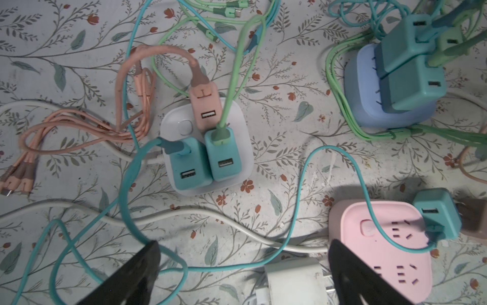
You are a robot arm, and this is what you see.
Tallying items from right to left across the image, does the white socket at pixel (243,147) get tallied before the teal plug at pixel (437,216)? No.
Someone named the side of the white socket at pixel (243,147) that the pink socket at pixel (379,253) is on and got it wrong. Which side did they name, right or left? Left.
If you average the pixel positions of the white plug at pixel (295,279) and the blue socket at pixel (369,105), is the result to the right or left of the white plug at pixel (295,279)? Right.
If the arm picks up objects in order from the right of the image to the left, which does it grab first, the white plug at pixel (295,279) or the blue socket at pixel (369,105)? The blue socket.
In image coordinates where y increases downward, which object has the bigger y value: the teal plug at pixel (437,216) or the blue socket at pixel (369,105)? The teal plug.
Turning the image 90 degrees clockwise, in which half would the pink socket at pixel (379,253) land, bottom or top? Bottom.
